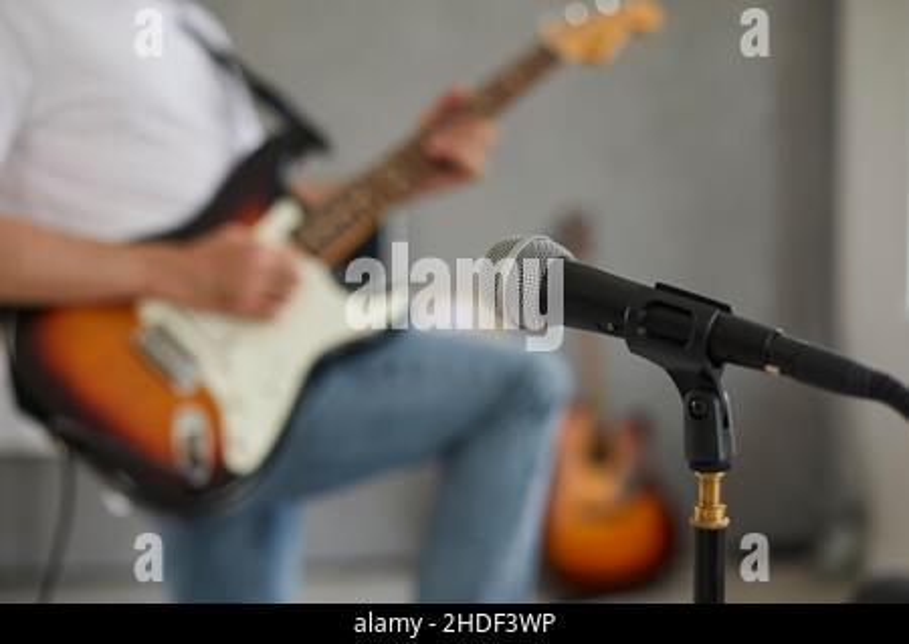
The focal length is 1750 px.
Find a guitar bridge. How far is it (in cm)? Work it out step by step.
Position in the image: (168, 358)
Endpoints: (142, 330), (194, 390)
Apparent span = √((194 - 142)² + (390 - 330)²) = 79 px
Actual span ≈ 8.9 cm
Distance = focal length · actual span / apparent span = 1750 · 8.9 / 79 = 197.2 cm
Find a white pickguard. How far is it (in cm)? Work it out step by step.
Position in the image: (271, 348)
Endpoints: (217, 402), (334, 279)
Apparent span = √((334 - 217)² + (402 - 279)²) = 170 px
Actual span ≈ 19.2 cm
Distance = focal length · actual span / apparent span = 1750 · 19.2 / 170 = 197.6 cm
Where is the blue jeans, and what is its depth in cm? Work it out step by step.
Position in the image: (386, 435)
Endpoints: (168, 564), (568, 394)
Apparent span = √((568 - 168)² + (564 - 394)²) = 435 px
Actual span ≈ 49.6 cm
Distance = focal length · actual span / apparent span = 1750 · 49.6 / 435 = 199.5 cm
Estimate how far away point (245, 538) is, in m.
1.979
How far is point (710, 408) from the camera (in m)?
1.378
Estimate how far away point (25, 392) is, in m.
1.950
